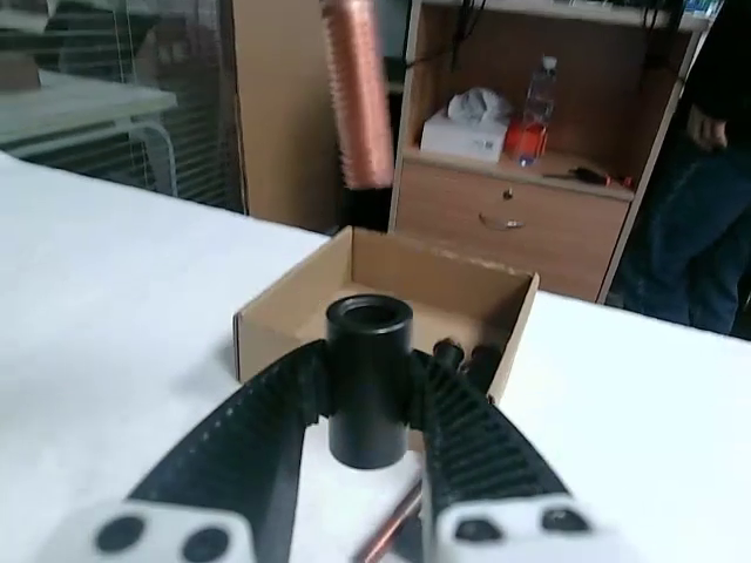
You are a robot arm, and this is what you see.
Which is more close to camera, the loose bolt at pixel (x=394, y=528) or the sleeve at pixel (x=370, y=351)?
The sleeve
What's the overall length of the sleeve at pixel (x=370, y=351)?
4.4 centimeters
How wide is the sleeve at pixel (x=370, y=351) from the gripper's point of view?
1.7 centimeters
